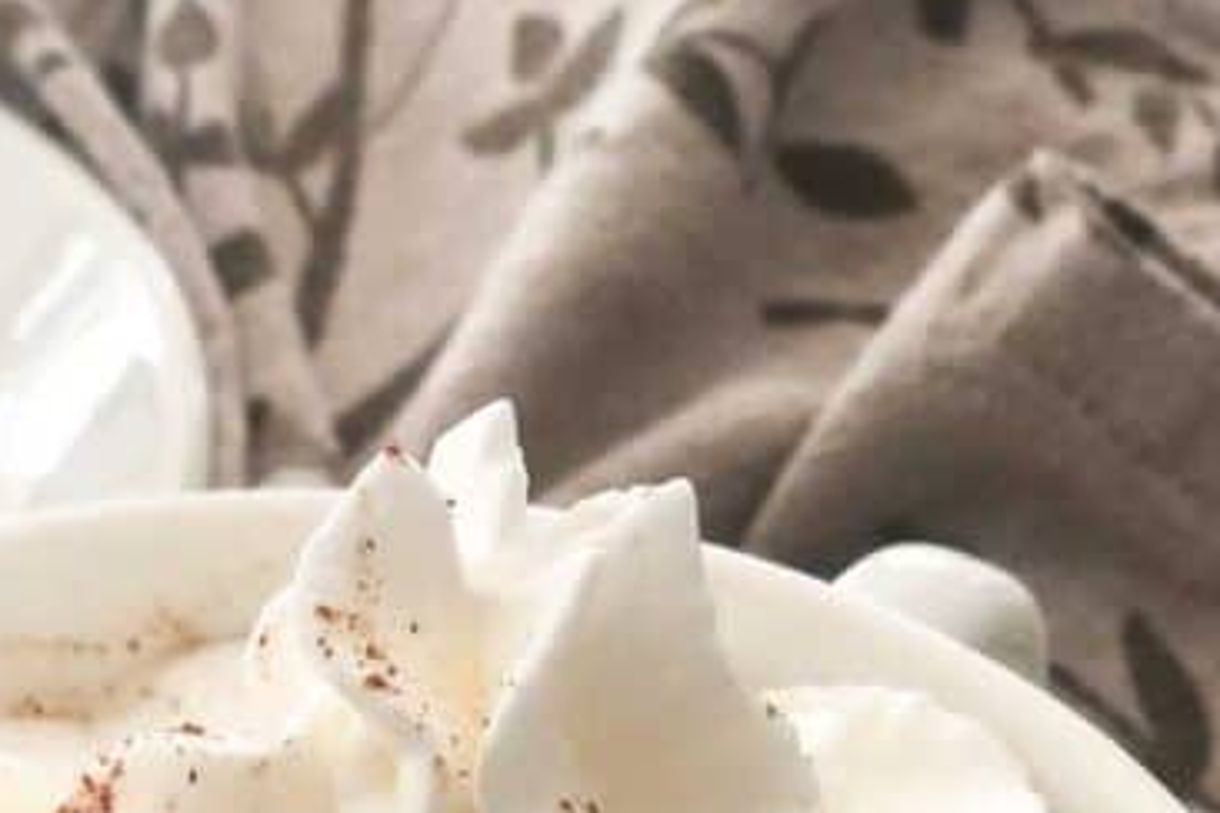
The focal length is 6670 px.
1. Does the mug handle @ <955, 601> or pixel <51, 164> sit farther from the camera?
Pixel <51, 164>
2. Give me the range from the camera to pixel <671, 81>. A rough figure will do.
21 in
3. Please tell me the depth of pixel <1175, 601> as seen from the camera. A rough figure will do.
20 in
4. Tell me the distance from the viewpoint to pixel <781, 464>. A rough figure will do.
21 in
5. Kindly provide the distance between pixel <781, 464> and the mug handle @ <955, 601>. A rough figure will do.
4 in
